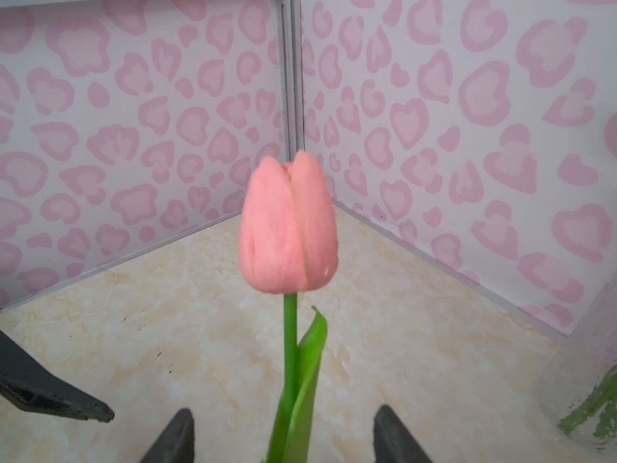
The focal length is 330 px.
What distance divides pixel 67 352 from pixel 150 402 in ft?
0.519

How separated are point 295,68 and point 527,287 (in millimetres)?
558

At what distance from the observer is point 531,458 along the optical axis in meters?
0.335

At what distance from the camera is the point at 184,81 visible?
1.995 ft

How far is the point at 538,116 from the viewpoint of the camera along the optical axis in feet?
1.352

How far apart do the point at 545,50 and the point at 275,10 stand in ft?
1.565

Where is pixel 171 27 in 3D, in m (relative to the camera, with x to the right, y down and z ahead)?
(-0.239, -0.329, 0.560)

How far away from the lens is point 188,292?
518 mm

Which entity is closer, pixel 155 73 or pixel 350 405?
pixel 350 405

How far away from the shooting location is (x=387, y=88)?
22.04 inches

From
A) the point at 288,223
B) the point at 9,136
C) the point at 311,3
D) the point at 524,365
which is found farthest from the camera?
the point at 311,3

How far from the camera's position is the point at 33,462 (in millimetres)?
321

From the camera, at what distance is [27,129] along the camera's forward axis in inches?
19.32

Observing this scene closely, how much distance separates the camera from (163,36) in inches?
21.91

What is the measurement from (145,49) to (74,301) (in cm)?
41.0

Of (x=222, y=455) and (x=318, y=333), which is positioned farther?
(x=222, y=455)

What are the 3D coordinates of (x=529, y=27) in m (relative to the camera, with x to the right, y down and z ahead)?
(0.241, -0.211, 0.391)

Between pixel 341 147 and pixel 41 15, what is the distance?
52.8 centimetres

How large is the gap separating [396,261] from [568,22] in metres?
0.342

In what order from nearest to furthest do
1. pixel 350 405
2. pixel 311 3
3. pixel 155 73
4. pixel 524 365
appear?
pixel 350 405, pixel 524 365, pixel 155 73, pixel 311 3

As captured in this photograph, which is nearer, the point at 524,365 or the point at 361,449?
the point at 361,449

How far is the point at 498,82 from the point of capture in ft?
1.419

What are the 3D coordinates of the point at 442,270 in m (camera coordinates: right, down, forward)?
(0.209, 0.058, 0.546)
